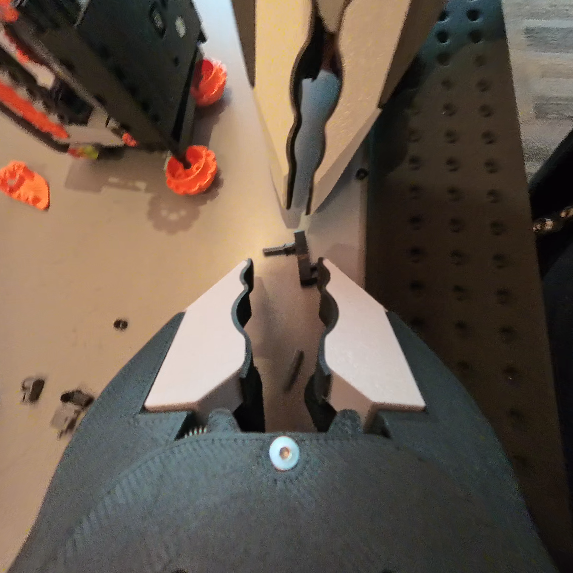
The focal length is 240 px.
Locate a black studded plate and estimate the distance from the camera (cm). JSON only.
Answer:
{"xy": [449, 217], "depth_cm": 15.0}

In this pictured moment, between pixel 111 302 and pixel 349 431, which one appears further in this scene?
pixel 111 302

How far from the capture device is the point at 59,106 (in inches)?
5.94

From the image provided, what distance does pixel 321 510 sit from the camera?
4.2 centimetres

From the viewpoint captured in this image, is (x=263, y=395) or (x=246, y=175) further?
(x=246, y=175)

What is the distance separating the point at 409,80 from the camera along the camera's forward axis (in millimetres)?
172

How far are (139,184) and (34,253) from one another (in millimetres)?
93

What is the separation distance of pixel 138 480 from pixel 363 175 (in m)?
0.196

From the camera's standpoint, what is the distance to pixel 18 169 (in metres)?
0.186

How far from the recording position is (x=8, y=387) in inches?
6.34

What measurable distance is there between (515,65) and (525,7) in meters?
0.478

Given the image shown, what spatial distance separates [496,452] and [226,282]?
100mm

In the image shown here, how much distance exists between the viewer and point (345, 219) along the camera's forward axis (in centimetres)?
17.5

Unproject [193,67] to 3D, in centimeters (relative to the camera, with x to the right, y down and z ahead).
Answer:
(-6.8, -16.0, 17.6)

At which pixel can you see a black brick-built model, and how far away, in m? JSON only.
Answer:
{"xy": [124, 77], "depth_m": 0.118}

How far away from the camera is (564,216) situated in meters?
0.140

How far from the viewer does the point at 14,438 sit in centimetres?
15.4

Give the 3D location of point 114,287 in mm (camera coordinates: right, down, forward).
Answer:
(-123, 1, 172)

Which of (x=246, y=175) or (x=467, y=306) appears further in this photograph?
(x=246, y=175)
